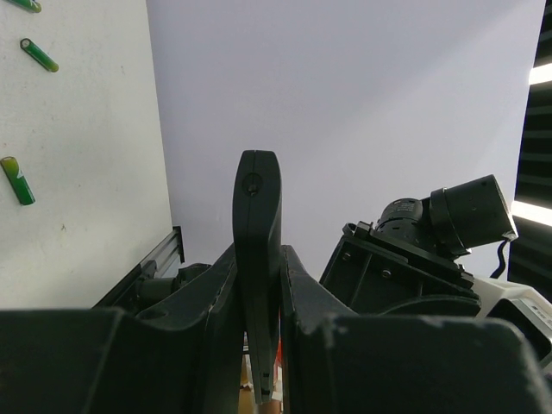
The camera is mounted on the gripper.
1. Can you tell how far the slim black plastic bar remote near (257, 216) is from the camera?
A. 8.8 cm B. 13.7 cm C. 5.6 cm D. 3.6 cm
A
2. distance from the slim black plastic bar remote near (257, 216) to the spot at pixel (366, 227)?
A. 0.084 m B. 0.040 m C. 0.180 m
C
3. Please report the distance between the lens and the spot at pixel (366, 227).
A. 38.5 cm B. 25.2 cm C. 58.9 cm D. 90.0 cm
B
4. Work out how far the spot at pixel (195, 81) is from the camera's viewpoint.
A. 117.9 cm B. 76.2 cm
B
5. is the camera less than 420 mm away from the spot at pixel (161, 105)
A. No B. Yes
A
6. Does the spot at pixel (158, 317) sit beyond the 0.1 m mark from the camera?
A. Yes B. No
B
